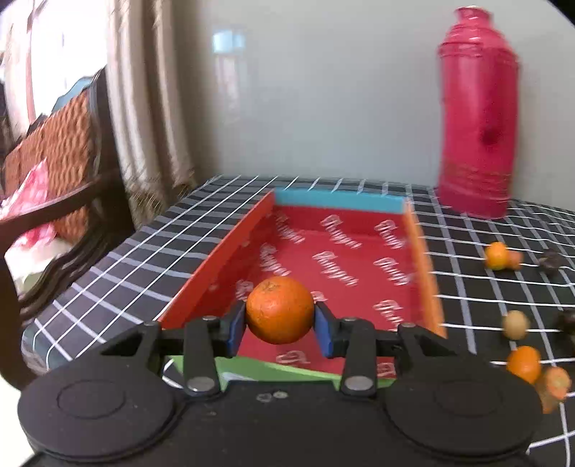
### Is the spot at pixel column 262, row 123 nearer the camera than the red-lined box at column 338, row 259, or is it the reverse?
Going with the red-lined box at column 338, row 259.

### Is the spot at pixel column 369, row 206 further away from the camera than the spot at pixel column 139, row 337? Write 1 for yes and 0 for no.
1

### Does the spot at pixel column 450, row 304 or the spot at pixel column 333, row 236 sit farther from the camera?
The spot at pixel column 333, row 236, by depth.

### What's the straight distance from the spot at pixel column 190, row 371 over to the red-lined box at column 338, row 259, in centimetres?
Around 24.5 cm.

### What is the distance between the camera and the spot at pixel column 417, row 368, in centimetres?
6.2 cm.

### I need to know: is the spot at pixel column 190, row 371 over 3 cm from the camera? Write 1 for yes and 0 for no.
1

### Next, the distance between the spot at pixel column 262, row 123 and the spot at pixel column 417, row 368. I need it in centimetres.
Roughly 59.5 cm.

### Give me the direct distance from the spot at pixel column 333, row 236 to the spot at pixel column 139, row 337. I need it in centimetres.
Best guess: 27.9 cm.

